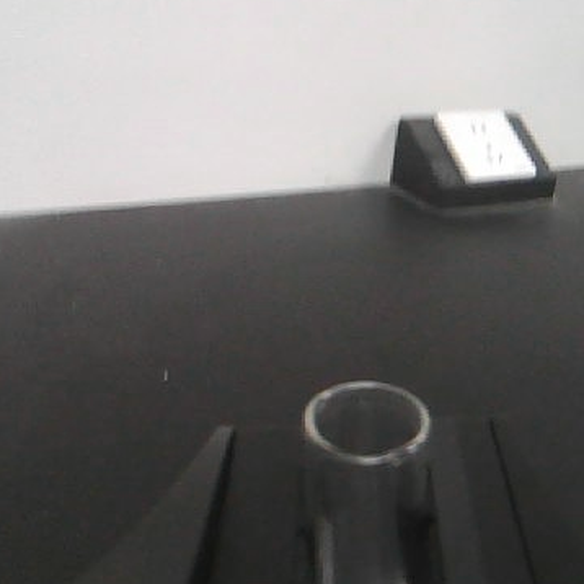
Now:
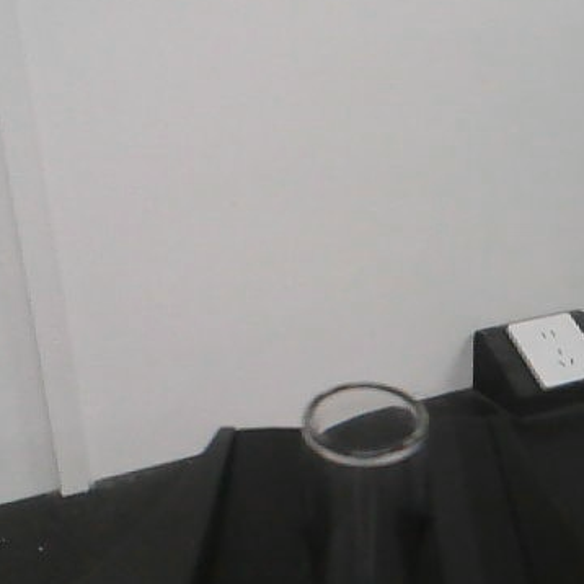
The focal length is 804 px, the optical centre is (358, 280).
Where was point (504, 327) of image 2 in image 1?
[432, 115]
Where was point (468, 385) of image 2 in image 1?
[386, 178]
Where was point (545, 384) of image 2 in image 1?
[470, 178]
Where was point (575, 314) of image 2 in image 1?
[509, 116]
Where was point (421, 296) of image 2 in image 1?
[344, 64]
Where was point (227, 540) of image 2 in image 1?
on the gripper
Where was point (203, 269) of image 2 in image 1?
out of view
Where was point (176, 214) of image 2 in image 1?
out of view
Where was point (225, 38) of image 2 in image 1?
out of view
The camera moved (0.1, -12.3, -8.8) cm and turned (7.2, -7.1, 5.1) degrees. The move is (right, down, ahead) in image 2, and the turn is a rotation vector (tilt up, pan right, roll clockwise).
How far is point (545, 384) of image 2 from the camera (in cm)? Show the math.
Same point in image 1: (470, 178)
Lens distortion: small
With the camera's turn undone = (470, 178) rotated by (-7.2, 7.1, -5.1) degrees = (567, 264)
Shift in y = 264 - 384 = -120 px
Pixels from centre = 264 - 280 = -16 px
Depth = (focal length * move down - pixels from centre * move ahead) / shift = (804 * (-12.3) - (-16) * (-8.8)) / (-120) = (-9889.2 - 140.8) / (-120) = -10030 / (-120) = 83.6 cm
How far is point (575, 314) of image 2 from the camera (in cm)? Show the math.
Same point in image 1: (509, 116)
Lens distortion: small
With the camera's turn undone = (509, 116) rotated by (-7.2, 7.1, -5.1) degrees = (600, 198)
Shift in y = 198 - 314 = -116 px
Pixels from centre = 198 - 280 = -82 px
Depth = (focal length * move down - pixels from centre * move ahead) / shift = (804 * (-12.3) - (-82) * (-8.8)) / (-116) = (-9889.2 - 721.6) / (-116) = -10610.8 / (-116) = 91.5 cm
